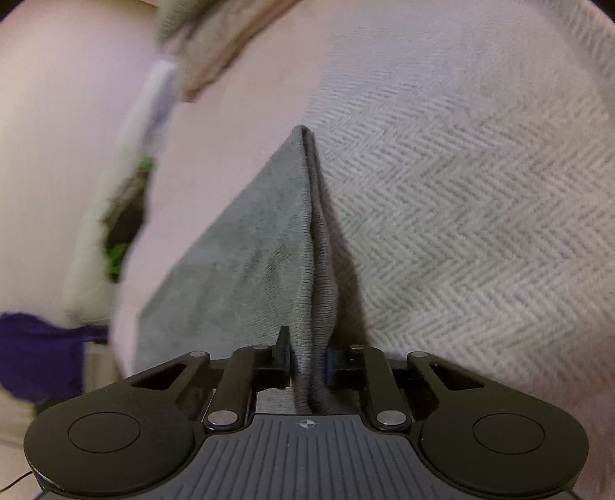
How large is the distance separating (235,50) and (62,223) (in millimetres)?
1216

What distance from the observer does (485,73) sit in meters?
0.117

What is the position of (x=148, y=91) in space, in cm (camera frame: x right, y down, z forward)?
(-88.0, -97.3, 126.3)

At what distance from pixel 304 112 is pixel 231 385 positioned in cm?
24.7

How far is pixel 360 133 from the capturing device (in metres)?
0.184

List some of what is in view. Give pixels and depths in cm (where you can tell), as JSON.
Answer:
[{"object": "blanket", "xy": [461, 192], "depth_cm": 12.3}, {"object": "pink cover", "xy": [230, 115], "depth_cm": 39.4}, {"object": "gray pants", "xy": [246, 262]}]

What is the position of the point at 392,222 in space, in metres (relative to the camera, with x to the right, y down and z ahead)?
(0.051, -0.021, 0.151)

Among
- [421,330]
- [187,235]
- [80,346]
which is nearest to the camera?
[421,330]

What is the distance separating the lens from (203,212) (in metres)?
0.358

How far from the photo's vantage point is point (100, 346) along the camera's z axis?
1023mm

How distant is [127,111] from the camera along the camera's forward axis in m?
1.249

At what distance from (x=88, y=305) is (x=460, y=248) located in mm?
1387

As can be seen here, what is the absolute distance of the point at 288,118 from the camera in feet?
0.862

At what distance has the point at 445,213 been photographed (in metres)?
0.128

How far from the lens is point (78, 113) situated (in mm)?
1096

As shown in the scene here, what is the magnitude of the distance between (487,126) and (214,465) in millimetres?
177

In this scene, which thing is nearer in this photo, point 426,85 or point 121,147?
point 426,85

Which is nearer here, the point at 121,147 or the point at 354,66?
the point at 354,66
